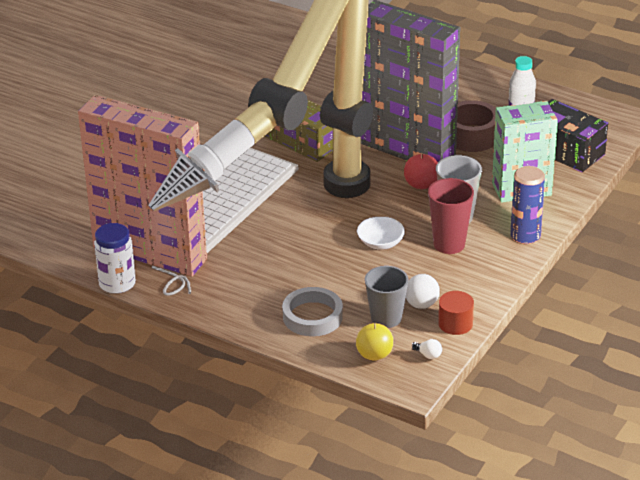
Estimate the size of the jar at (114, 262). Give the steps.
Physical span ≈ 11.9 cm
Endpoints: (111, 223), (117, 292)
Span in pixels = √((117 - 111)² + (292 - 223)²) = 69 px
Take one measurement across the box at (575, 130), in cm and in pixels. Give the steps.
Physical span ≈ 10.0 cm
Endpoints: (562, 162), (583, 112)
Span in pixels = √((583 - 562)² + (162 - 112)²) = 54 px
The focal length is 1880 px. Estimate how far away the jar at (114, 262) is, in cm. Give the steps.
Depth = focal length · physical span / span in pixels = 1880 · 11.9 / 69 = 324.2 cm
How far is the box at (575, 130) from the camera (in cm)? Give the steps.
Depth = focal length · physical span / span in pixels = 1880 · 10.0 / 54 = 348.1 cm
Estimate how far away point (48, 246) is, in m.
3.26
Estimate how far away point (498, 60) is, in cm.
492.8
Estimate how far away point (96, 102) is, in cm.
309.9
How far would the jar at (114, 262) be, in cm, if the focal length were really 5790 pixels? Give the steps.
Depth = focal length · physical span / span in pixels = 5790 · 11.9 / 69 = 998.6 cm
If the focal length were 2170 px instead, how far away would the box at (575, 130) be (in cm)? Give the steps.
Depth = focal length · physical span / span in pixels = 2170 · 10.0 / 54 = 401.9 cm
